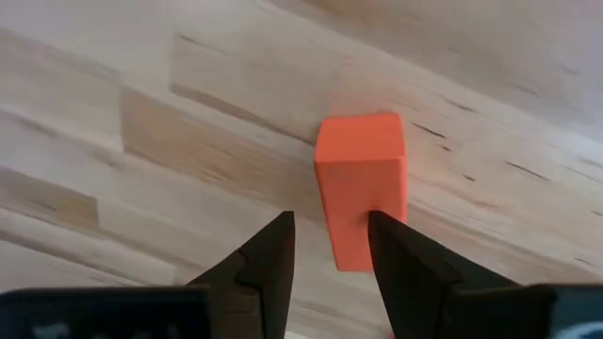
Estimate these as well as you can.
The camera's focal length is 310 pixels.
### the depth at the red block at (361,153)? Answer in cm.
9.9 centimeters

### To line the hand up with the red block, how far left or right, and how far up or down? Answer in cm.
0.7 centimeters right, 2.6 centimeters up

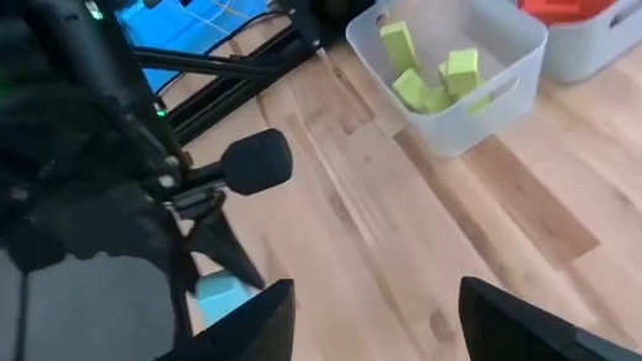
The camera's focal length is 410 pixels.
### the depth at the green block at (395,36)? Answer in cm.
46.8 centimeters

### To line the hand up with the green block at (395,36), how far left or right, and how far up or down? Answer in cm.
4.7 centimeters right, 9.6 centimeters up

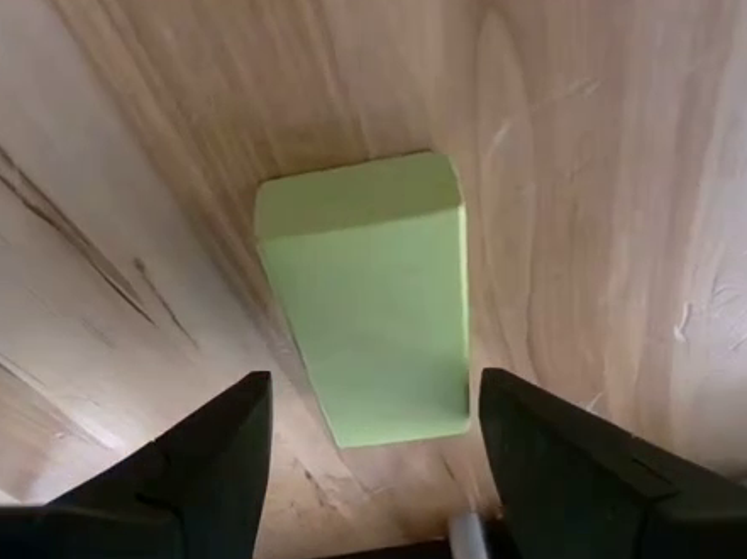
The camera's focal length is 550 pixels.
### the depth at the green block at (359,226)? Answer in cm.
7.6 centimeters

### To line the hand up with the green block, how far left or right, and how far up or down? Answer in cm.
0.7 centimeters left, 3.8 centimeters up

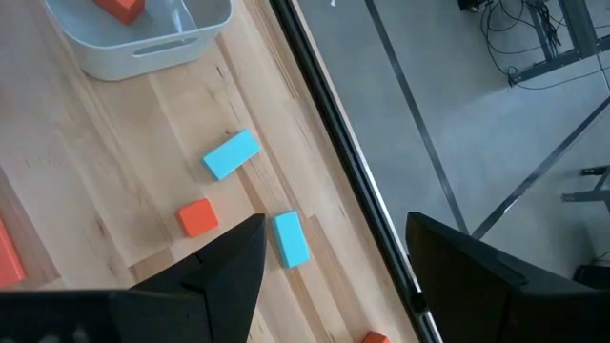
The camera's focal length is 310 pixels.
### the depth at the red block at (11,270)? Answer in cm.
23.3 centimeters

### To line the hand up with the red block at (11,270), how far left or right, and how far up or down? Answer in cm.
23.9 centimeters left, 9.6 centimeters down

